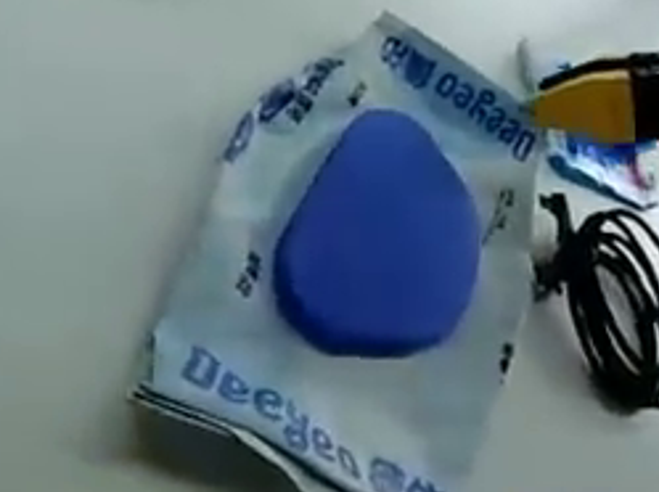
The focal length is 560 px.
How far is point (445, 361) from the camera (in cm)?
19.2
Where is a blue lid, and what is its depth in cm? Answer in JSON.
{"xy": [374, 268], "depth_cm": 18.4}
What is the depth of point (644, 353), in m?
0.283
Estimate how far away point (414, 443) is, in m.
0.169
